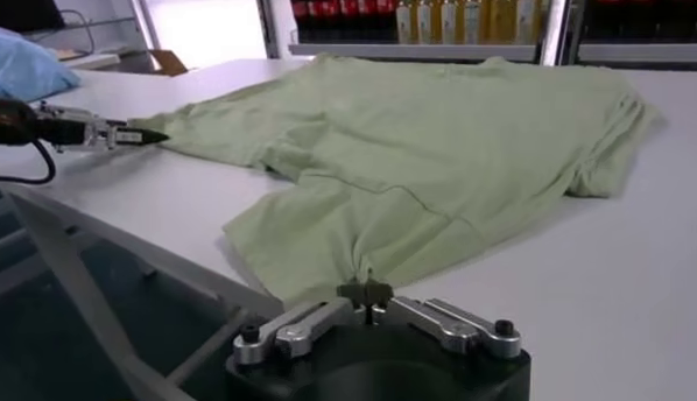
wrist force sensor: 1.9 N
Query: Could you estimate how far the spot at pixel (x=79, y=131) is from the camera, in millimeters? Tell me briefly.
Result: The depth is 421 millimeters.
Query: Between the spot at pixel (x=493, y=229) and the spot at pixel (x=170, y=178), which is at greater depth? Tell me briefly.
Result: The spot at pixel (x=170, y=178), by depth.
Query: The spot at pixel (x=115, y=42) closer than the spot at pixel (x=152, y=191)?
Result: No.
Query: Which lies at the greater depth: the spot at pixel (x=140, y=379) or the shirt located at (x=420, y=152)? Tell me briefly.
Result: I think the spot at pixel (x=140, y=379).
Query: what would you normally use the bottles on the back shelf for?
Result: They're normally used to hold drinks or other liquids.
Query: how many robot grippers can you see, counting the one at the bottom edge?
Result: Two
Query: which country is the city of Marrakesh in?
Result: Morocco
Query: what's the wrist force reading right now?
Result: 1.9 N
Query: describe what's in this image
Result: A light green shirt lies spread on a white table with one gripper at its near edge and another at the left, and there are shelves of bottles in the background.
